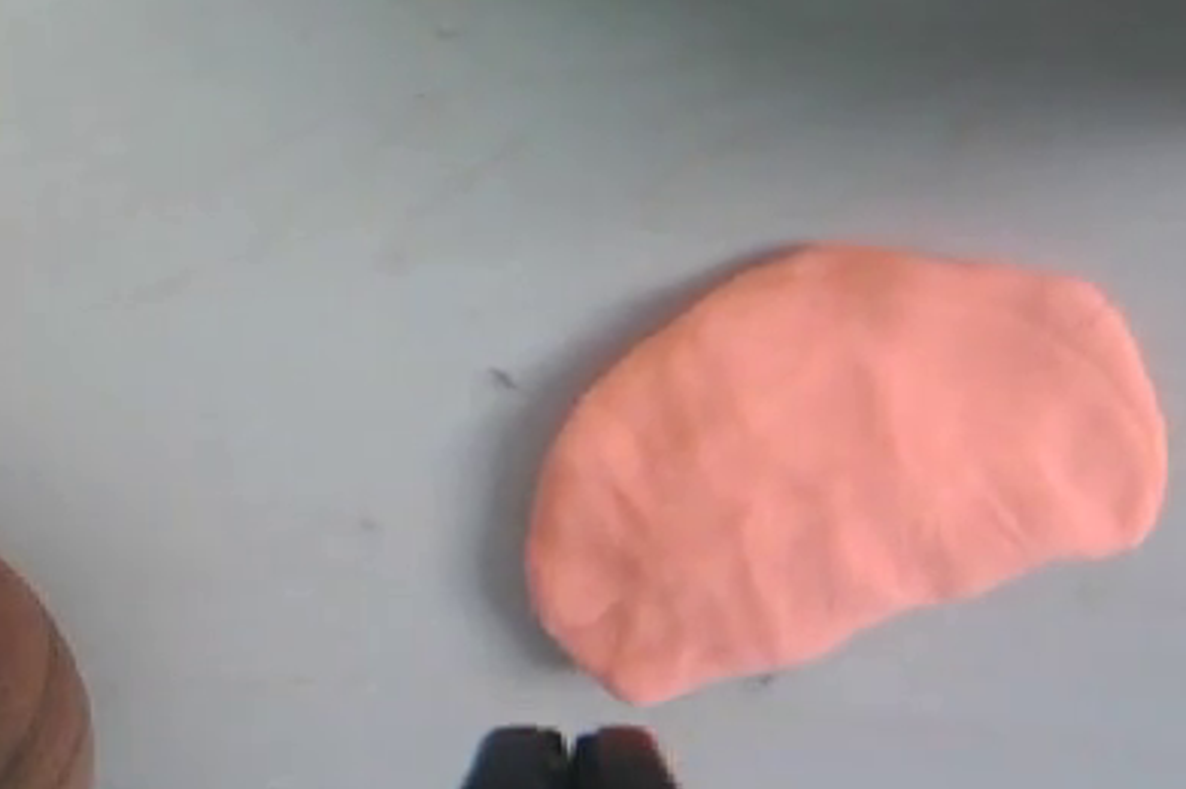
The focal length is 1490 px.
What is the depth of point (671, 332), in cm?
17.8
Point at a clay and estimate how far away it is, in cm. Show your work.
Location: (869, 435)
Edges: (528, 552), (1132, 340)
Apparent span = √((1132 − 528)² + (552 − 340)²) = 640 px
True span ≈ 7.5 cm
Distance = focal length × true span ÷ apparent span = 1490 × 7.5 ÷ 640 = 17.5 cm
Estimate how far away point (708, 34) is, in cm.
17.3
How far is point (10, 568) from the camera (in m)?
0.212
